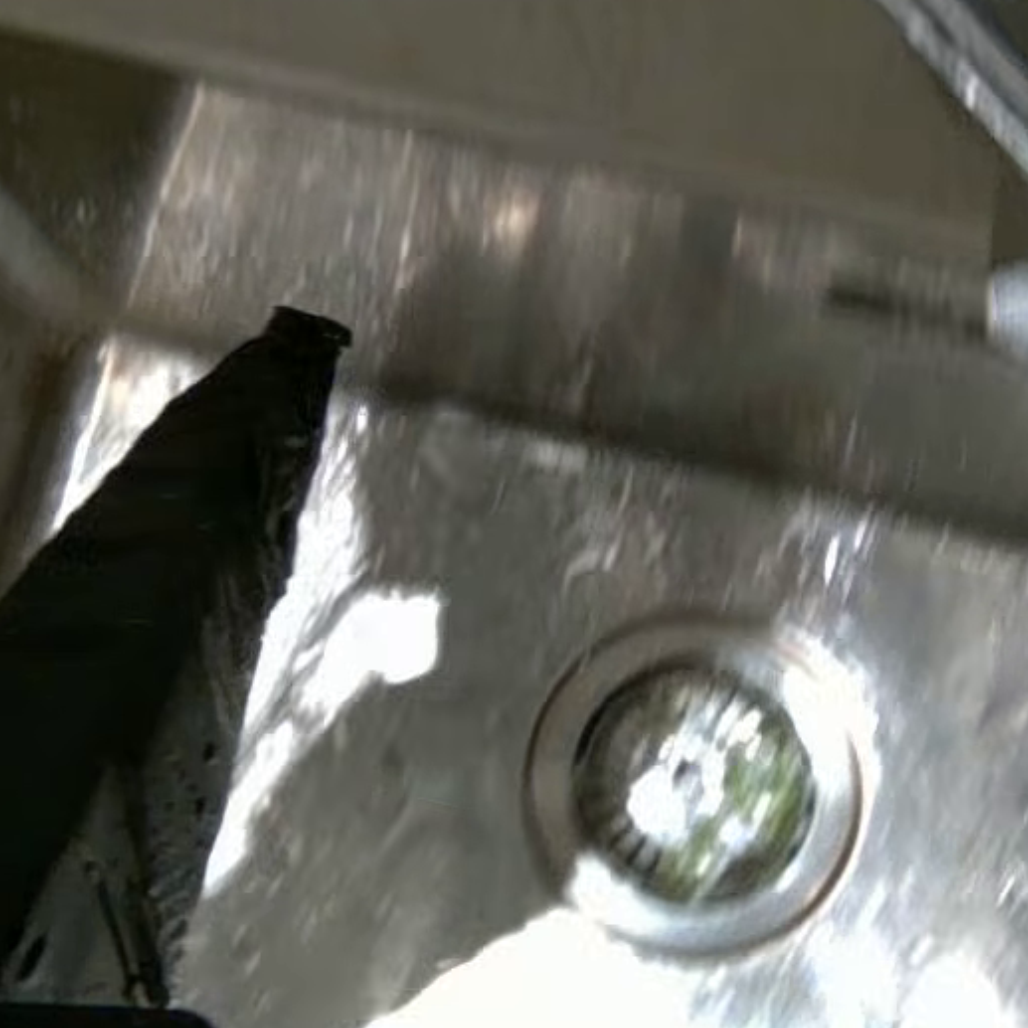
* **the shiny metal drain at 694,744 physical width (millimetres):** 113
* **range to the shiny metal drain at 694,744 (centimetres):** 44.2
